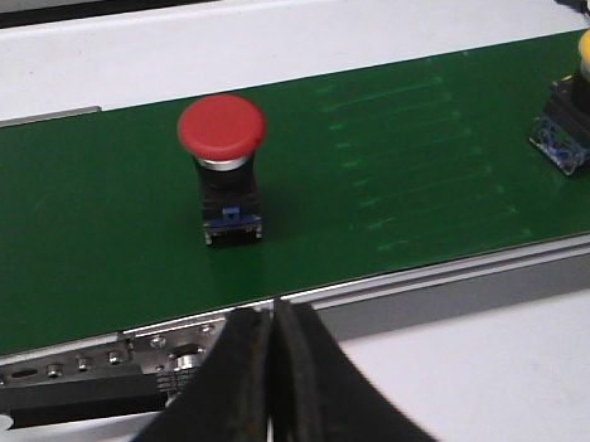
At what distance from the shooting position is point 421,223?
33.4cm

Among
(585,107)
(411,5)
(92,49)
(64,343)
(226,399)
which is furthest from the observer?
(411,5)

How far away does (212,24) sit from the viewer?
52.6 centimetres

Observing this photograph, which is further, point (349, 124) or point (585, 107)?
point (349, 124)

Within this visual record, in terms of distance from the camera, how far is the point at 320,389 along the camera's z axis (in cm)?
8.5

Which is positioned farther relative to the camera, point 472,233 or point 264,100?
point 264,100

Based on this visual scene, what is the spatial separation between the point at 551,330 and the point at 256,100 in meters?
0.225

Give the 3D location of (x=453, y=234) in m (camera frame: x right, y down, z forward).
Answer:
(0.083, 0.007, 0.331)

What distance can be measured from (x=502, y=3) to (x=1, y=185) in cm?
43.7

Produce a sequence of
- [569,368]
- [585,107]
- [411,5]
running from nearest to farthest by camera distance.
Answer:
[585,107]
[569,368]
[411,5]

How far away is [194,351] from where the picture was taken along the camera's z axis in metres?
0.321

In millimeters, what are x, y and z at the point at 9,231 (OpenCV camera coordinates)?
(-152, 5, 326)

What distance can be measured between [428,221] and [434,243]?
0.047ft

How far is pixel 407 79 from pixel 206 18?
22.0 centimetres

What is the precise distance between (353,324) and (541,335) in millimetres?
113

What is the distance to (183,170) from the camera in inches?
13.84

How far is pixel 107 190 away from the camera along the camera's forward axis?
1.122 feet

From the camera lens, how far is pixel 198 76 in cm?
49.1

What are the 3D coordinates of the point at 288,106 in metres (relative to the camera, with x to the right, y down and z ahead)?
(-0.004, -0.071, 0.380)

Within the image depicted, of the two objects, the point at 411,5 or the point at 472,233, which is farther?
the point at 411,5

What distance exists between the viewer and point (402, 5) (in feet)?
1.785

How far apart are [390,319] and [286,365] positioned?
0.879ft

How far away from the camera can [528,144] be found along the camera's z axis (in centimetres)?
36.6
